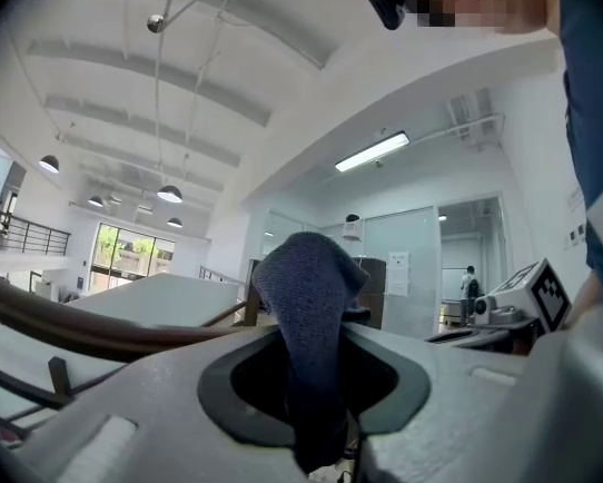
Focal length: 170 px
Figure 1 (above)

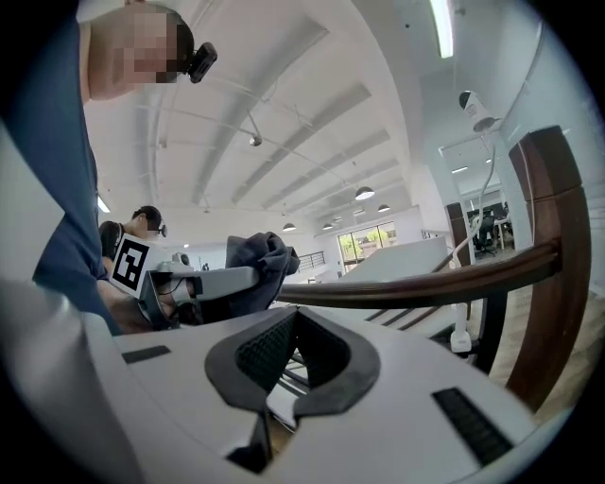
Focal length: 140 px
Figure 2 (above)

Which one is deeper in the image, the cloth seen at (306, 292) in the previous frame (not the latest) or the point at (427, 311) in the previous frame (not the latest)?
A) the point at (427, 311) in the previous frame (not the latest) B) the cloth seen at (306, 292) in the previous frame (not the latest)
A) the point at (427, 311) in the previous frame (not the latest)
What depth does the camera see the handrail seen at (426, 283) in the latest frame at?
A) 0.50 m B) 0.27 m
B) 0.27 m
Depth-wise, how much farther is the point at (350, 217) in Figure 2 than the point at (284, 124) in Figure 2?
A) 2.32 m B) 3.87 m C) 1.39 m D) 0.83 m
B) 3.87 m
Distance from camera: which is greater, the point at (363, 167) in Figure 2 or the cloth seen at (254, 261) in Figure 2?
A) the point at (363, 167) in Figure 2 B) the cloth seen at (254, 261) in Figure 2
A) the point at (363, 167) in Figure 2
